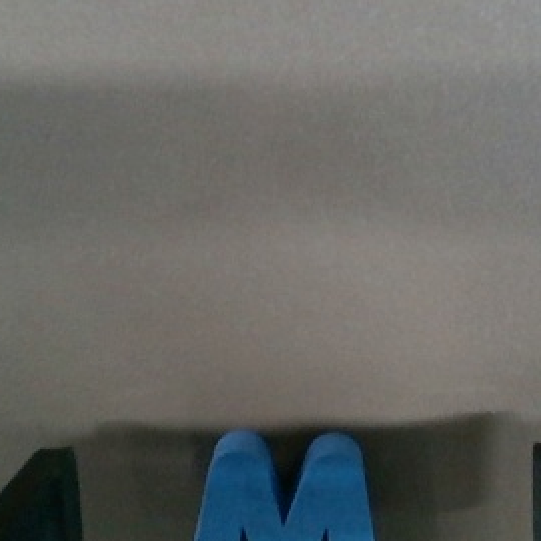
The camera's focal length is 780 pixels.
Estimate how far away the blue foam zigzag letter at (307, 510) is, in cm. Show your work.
True size ≈ 3.3 cm
Opposite edges: (203, 509), (369, 512)
Apparent size = √((369 − 203)² + (512 − 509)²) = 166 px
Distance = focal length × true size ÷ apparent size = 780 × 3.3 ÷ 166 = 15.5 cm
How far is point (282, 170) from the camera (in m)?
0.150
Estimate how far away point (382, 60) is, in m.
0.147
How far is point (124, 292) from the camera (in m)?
0.154
